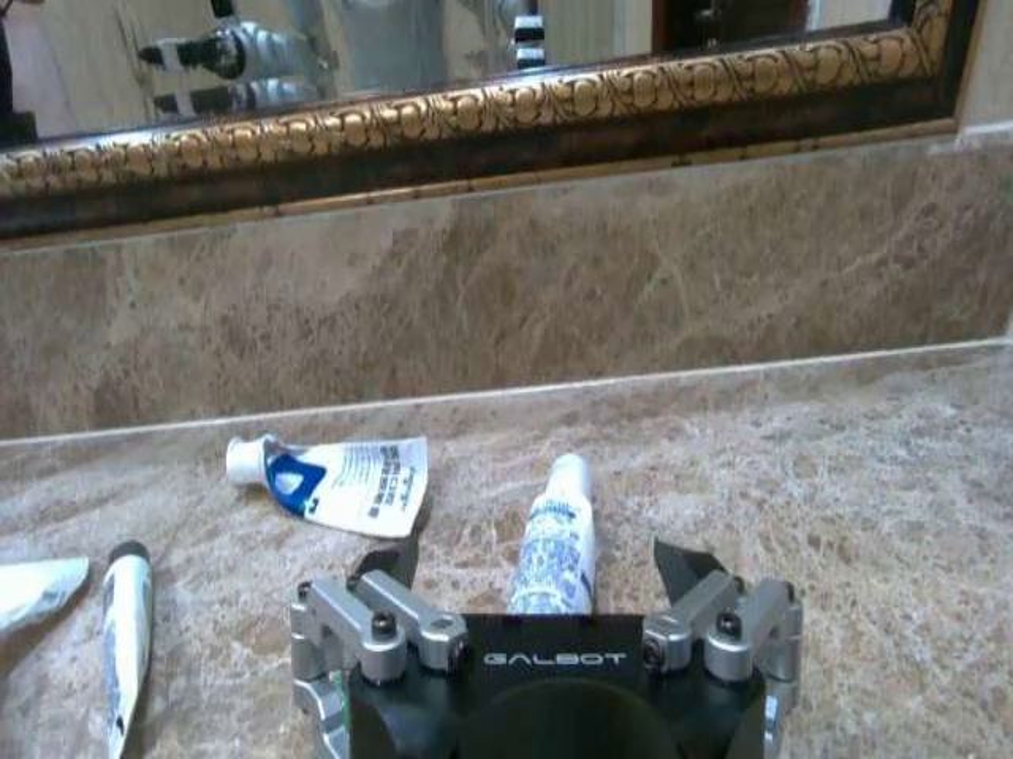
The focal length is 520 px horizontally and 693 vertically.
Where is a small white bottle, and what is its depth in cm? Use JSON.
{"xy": [553, 547], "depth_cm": 24.3}
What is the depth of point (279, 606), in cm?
28.6
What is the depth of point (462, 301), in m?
0.403
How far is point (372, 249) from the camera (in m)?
0.391
